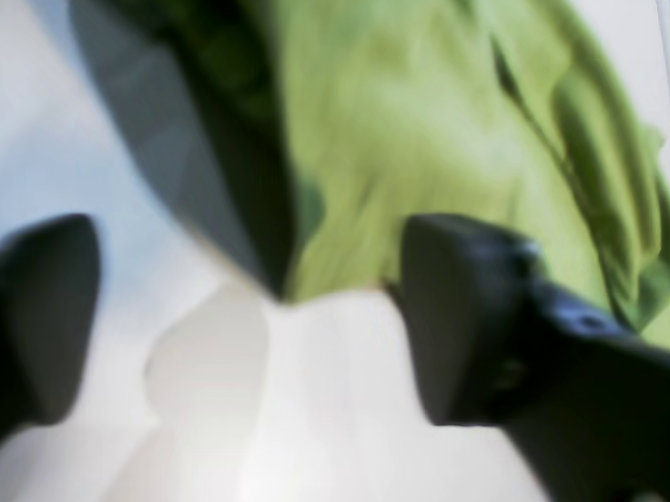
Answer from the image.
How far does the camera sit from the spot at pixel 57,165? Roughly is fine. Seen from the camera, the spot at pixel 57,165 lies at a depth of 11 cm.
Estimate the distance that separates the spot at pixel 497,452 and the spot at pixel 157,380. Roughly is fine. Measured in 3D, the distance from the spot at pixel 497,452 to the spot at pixel 157,380 is 17 cm.
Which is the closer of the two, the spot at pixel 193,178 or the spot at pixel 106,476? Between the spot at pixel 193,178 and the spot at pixel 106,476, the one that comes first in depth is the spot at pixel 106,476.
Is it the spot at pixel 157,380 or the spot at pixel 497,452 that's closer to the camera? In the comparison between the spot at pixel 157,380 and the spot at pixel 497,452, the closer to the camera is the spot at pixel 157,380.
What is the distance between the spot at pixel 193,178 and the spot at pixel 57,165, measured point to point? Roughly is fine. distance from the spot at pixel 193,178 to the spot at pixel 57,165 is roughly 4 cm
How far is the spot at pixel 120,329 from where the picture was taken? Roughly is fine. The camera sees the spot at pixel 120,329 at a depth of 11 cm.
